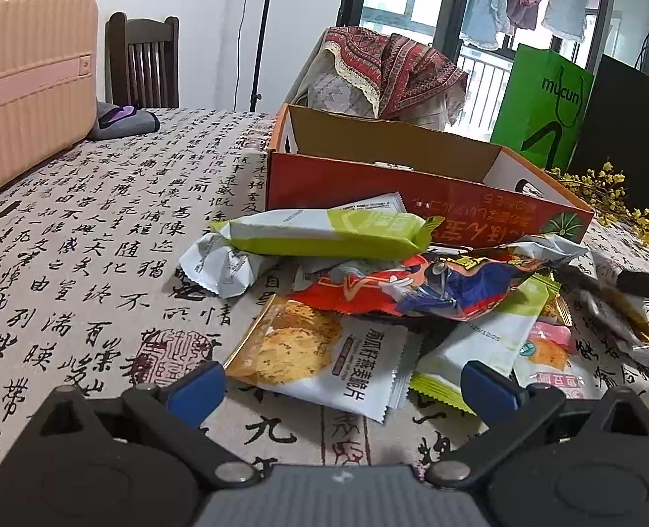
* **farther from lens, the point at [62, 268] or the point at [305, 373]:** point at [62, 268]
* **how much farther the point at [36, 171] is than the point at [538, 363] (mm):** 155
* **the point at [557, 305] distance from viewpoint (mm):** 257
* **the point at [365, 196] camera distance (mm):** 287
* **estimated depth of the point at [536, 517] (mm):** 40
